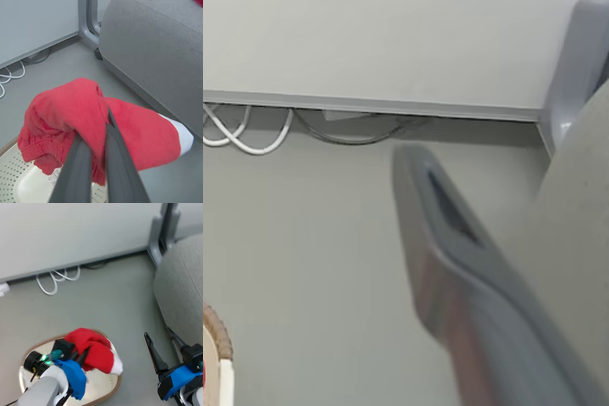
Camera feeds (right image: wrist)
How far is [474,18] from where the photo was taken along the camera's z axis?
67.7 centimetres

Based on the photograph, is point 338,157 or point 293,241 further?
point 338,157

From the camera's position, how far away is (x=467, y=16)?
0.674m

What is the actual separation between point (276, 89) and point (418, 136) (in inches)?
8.43

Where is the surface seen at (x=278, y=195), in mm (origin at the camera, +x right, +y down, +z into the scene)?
(-158, -9, 732)

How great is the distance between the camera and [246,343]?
1.931 feet

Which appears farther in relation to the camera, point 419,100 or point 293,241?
point 419,100

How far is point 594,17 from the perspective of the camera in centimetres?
68.1

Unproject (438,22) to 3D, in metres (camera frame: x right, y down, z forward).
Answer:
(0.036, -0.205, 0.678)

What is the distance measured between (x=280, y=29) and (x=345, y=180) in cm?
21.0

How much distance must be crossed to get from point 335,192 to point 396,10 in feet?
0.773

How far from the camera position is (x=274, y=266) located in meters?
0.655

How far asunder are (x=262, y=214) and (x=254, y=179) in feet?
0.203

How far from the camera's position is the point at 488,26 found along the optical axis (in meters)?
0.685

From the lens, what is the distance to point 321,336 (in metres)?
0.609

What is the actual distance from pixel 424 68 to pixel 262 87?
20.2 centimetres

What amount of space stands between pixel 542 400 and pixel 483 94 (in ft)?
2.323

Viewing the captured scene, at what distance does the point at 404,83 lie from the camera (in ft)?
2.420

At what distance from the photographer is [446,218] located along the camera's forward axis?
0.090m

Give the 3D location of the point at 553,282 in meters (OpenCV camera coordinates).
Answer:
(0.104, 0.056, 0.472)
